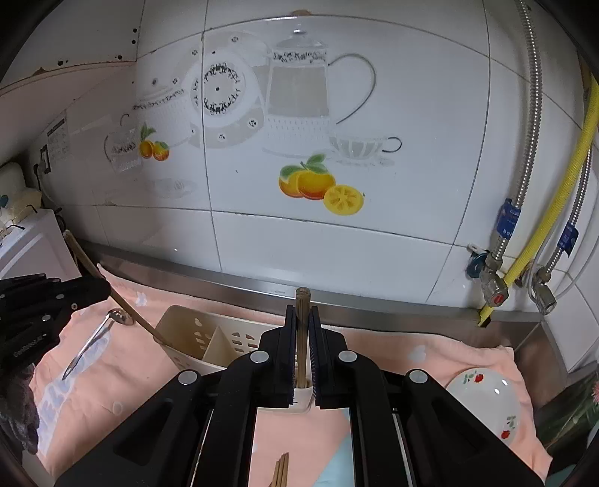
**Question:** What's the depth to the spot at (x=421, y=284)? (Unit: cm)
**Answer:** 30.0

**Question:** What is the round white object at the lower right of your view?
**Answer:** A plate

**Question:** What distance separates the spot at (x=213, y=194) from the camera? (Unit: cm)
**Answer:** 28.7

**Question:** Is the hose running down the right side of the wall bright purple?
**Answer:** No, it's yellow.

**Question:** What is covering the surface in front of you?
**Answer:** A peach-pink cloth

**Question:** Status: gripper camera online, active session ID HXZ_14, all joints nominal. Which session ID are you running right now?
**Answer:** HXZ_14

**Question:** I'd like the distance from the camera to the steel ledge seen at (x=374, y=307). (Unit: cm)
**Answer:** 31.8

